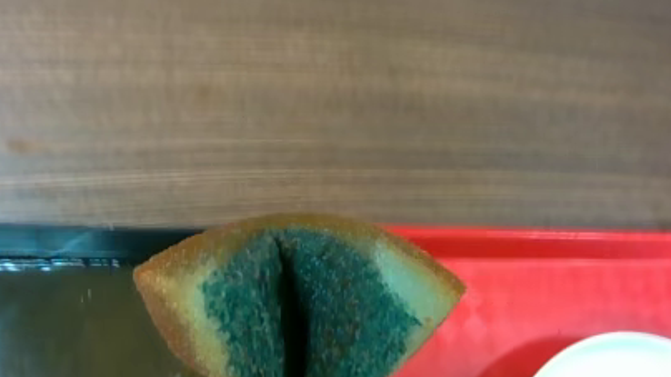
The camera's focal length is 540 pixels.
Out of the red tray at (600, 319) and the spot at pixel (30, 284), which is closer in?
the spot at pixel (30, 284)

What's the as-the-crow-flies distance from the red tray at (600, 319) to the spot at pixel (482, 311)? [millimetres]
77 mm

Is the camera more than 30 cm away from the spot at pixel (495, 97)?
yes

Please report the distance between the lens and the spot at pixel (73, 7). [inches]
12.4 in

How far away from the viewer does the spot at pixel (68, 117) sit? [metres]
0.289 m

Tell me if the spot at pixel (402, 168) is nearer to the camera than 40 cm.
yes

